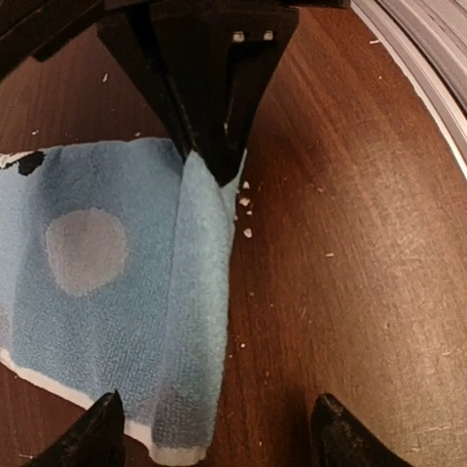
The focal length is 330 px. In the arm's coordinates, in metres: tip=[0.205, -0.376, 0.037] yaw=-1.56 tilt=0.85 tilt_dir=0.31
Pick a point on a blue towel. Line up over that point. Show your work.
Blue towel: pixel (79, 258)
Where the gripper would land: (238, 404)
Error right in the picture ≈ -0.077 m
Error up in the picture ≈ 0.064 m
Picture right, in the arm's axes = (cos(yaw), sin(yaw)) = (cos(-1.56), sin(-1.56)) = (0.011, -1.000)
Picture up, in the arm's axes = (-sin(yaw), cos(yaw)) = (1.000, 0.011)
Move = error right · picture right + error up · picture up = -0.077 · (0.011, -1.000) + 0.064 · (1.000, 0.011) = (0.063, 0.078) m
Target = tip + move = (0.205, -0.376) + (0.063, 0.078) = (0.268, -0.298) m
Distance to move = √(0.063² + 0.078²) = 0.100 m
Lined up before the move (within 0.02 m)? 0.100 ≥ 0.02, so no
